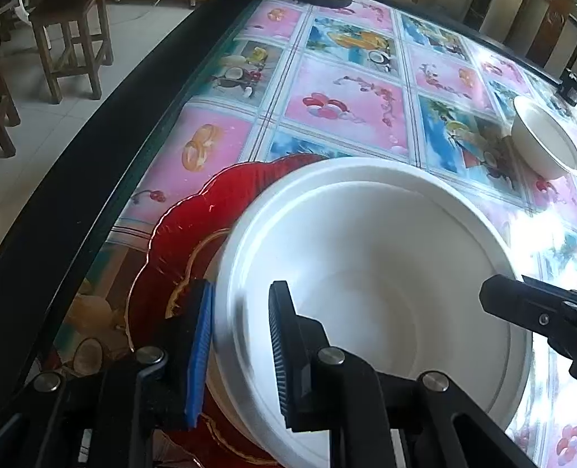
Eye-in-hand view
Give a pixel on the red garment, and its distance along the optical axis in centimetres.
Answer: Not in frame
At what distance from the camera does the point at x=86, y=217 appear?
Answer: 21.5 centimeters
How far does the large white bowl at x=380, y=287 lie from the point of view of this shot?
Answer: 18.7 centimeters
